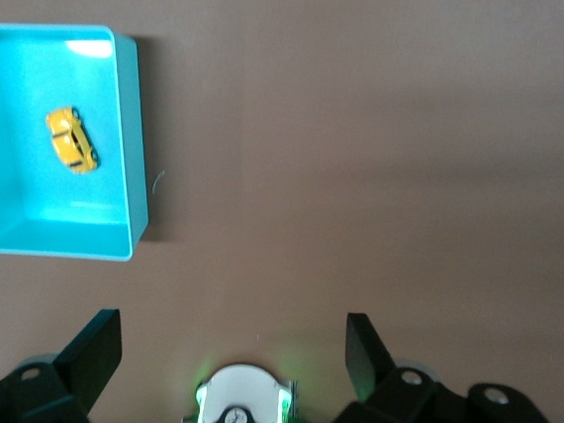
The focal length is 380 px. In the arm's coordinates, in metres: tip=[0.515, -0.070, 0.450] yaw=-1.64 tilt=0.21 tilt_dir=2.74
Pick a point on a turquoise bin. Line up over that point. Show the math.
Turquoise bin: pixel (129, 146)
Spot straight below the gripper: (271, 146)
Error right in the image ≈ -0.200 m
Error up in the image ≈ 0.015 m
Image right, in the arm's axes = (cos(yaw), sin(yaw)) = (cos(-1.64), sin(-1.64)) = (-0.069, -0.998)
Image up, in the arm's axes = (-sin(yaw), cos(yaw)) = (0.998, -0.069)
Move = error right * image right + error up * image up = -0.200 * (-0.069, -0.998) + 0.015 * (0.998, -0.069) = (0.029, 0.199) m
Goal = tip + move = (0.515, -0.070) + (0.029, 0.199) = (0.544, 0.129) m
Distance to move = sqrt(0.029^2 + 0.199^2) = 0.201 m
Lined up before the move (within 0.02 m)? 0.201 >= 0.02, so no
